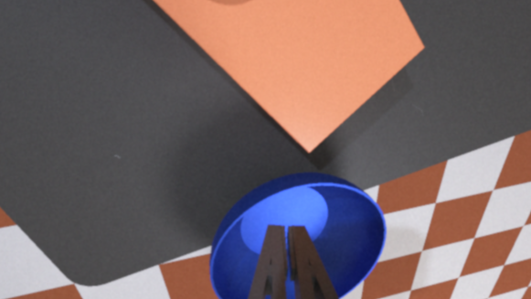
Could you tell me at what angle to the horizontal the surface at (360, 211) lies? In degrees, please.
56
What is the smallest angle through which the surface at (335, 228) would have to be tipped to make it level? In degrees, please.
36
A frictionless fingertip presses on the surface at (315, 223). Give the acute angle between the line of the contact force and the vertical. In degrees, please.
0
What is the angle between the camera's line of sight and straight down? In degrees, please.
31
